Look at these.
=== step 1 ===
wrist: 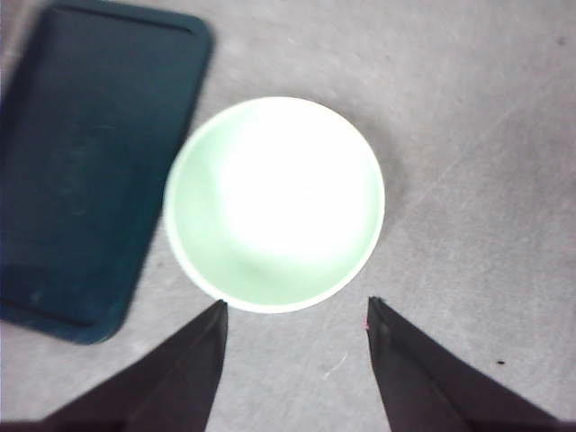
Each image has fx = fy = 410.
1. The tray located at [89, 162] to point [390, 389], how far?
approx. 0.298 m
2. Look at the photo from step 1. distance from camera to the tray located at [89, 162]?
approx. 0.319 m
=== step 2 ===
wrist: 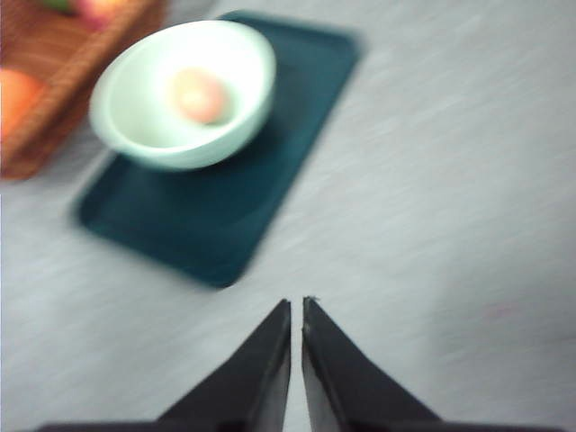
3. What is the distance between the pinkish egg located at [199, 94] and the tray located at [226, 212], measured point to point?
approx. 0.099 m
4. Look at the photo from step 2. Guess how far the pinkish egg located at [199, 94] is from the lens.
approx. 0.334 m
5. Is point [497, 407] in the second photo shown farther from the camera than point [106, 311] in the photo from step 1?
nope
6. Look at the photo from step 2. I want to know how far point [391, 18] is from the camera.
approx. 0.400 m
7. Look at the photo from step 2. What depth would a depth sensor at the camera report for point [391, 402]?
approx. 0.071 m
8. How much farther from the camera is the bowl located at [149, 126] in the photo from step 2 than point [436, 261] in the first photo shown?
0.049 m
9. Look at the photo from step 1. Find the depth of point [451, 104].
approx. 0.309 m
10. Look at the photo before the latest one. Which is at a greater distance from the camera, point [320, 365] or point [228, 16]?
point [228, 16]
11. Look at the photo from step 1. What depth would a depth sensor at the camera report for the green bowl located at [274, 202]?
approx. 0.308 m
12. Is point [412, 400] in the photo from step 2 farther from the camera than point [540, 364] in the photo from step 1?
nope
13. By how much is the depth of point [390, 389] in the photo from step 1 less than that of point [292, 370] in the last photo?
0.165 m
